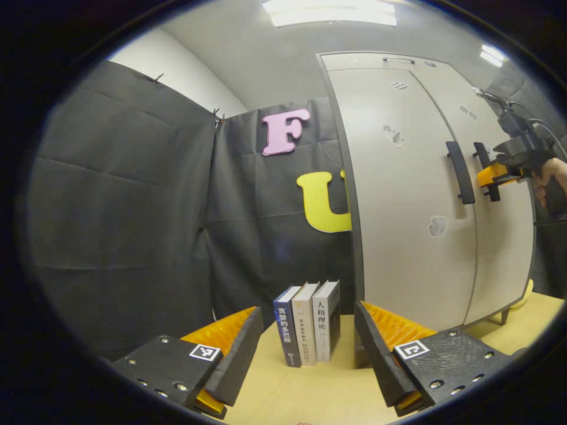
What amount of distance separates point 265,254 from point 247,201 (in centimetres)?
31.5

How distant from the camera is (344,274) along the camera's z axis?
30.39 inches

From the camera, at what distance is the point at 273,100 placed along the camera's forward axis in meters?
2.221

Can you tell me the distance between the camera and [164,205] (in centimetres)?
75.3

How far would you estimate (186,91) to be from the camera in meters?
1.193

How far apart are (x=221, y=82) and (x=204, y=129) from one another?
4.515 feet

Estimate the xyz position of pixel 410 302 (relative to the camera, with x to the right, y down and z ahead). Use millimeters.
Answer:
(252, 211, 280)

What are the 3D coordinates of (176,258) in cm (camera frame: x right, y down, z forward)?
(-49.9, 23.2, 74.8)

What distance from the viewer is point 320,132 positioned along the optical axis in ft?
2.998

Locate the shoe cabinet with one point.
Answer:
(413, 195)

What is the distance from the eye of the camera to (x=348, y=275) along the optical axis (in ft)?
2.508

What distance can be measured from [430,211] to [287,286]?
76.1 cm

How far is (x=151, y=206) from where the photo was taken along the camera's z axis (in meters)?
0.689

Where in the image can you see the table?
[307, 395]

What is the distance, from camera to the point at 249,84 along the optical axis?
1.863 meters

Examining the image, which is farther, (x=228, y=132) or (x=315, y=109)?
(x=228, y=132)

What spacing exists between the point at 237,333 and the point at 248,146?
3.553 ft

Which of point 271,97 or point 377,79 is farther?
point 271,97

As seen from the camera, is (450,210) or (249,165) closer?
(450,210)
